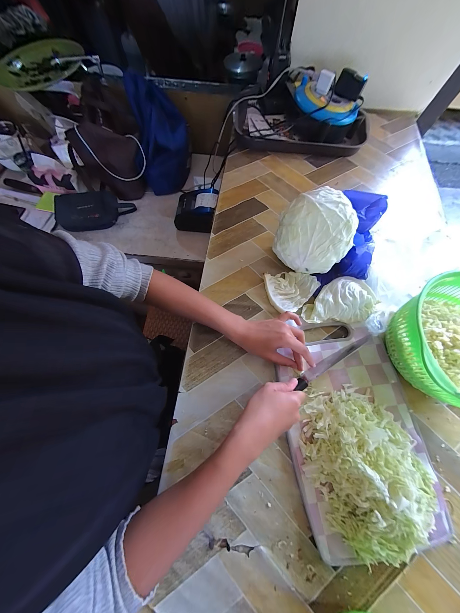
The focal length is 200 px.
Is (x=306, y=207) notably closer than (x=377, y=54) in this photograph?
Yes

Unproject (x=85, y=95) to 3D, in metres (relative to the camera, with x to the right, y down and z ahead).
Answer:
(-0.442, -0.645, 0.598)

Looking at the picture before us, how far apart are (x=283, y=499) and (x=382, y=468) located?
15.1 cm

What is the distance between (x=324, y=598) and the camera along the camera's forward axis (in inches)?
10.53

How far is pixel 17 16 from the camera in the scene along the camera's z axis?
0.680 meters

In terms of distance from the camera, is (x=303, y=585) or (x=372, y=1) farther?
(x=372, y=1)

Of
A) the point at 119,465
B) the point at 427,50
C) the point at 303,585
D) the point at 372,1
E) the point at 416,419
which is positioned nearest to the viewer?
the point at 119,465

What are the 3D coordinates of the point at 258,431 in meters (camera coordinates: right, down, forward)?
(0.037, 0.162, 0.253)

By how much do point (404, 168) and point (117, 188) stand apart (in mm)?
907

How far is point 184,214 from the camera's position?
2.056ft

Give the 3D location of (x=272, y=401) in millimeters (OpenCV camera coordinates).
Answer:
(60, 135, 277)

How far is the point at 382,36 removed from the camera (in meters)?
0.514

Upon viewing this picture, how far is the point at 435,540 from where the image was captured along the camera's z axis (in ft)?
0.902

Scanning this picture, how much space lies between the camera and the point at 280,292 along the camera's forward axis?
41.5 cm

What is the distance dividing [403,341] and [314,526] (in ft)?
1.008

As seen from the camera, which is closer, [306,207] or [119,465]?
[119,465]

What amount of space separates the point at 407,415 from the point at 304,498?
22.4cm

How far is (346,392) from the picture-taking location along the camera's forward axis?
0.342 m

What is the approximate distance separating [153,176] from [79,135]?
0.654ft

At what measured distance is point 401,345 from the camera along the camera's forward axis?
318mm

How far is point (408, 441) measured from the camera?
295 mm

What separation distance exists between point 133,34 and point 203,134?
6.380 ft

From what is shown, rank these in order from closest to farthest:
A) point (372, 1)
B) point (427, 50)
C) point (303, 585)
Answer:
point (303, 585), point (372, 1), point (427, 50)
